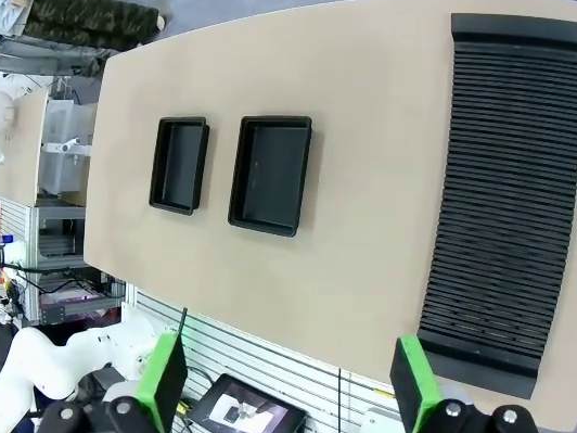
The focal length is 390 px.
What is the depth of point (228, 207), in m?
0.67
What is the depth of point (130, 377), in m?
1.00
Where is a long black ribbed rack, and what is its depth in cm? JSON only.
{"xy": [513, 154], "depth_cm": 42.1}
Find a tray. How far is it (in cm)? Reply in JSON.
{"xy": [274, 143], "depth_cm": 64.8}
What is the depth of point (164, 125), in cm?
77.1
